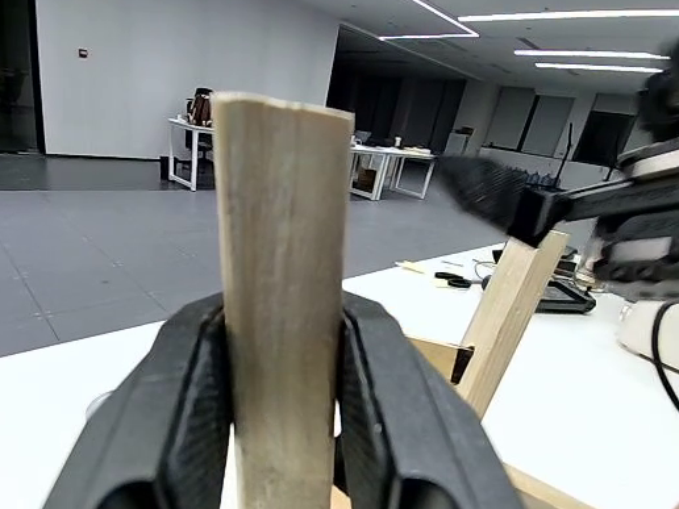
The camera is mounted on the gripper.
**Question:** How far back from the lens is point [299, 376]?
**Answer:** Approximately 7.6 cm.

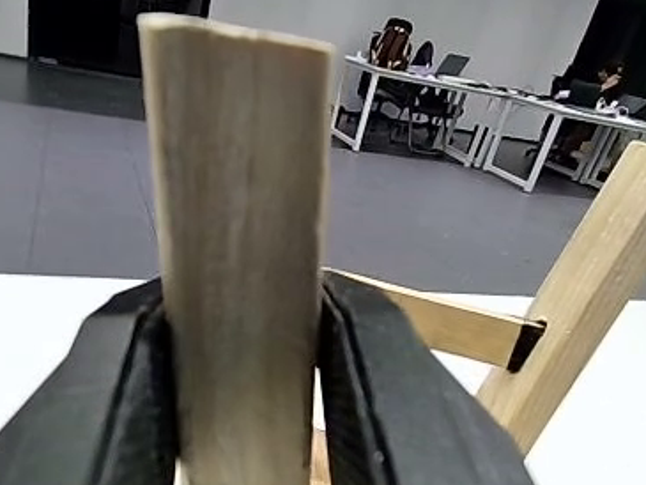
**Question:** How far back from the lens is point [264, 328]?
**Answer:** Approximately 7.7 cm.

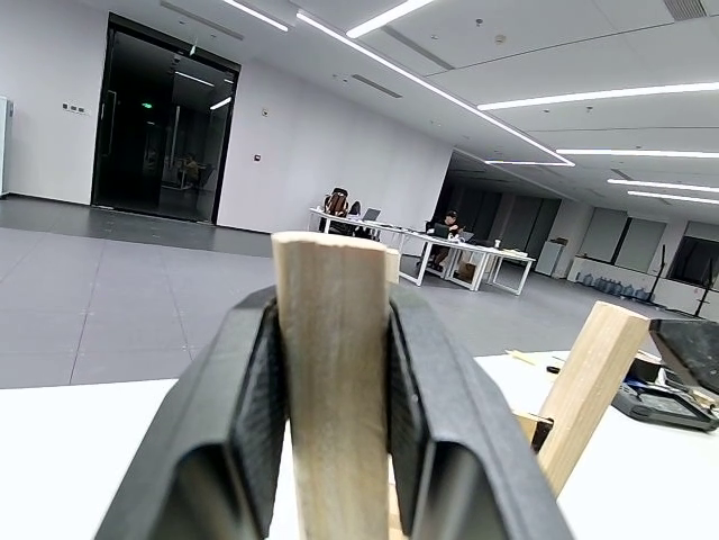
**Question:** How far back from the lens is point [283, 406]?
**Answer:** Approximately 7.8 cm.

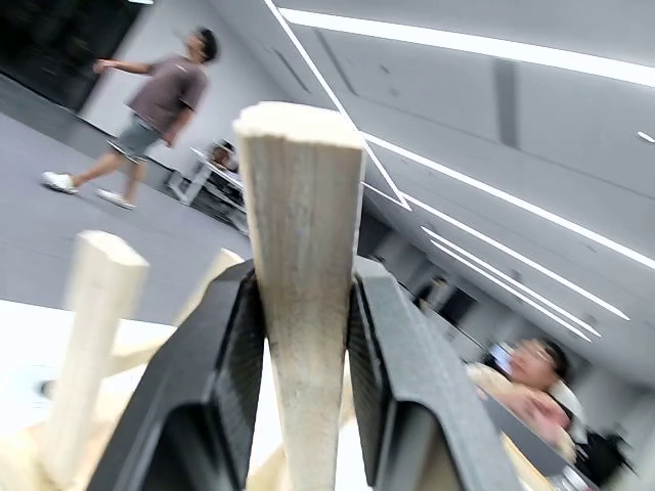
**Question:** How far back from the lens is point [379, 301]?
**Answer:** Approximately 7.1 cm.

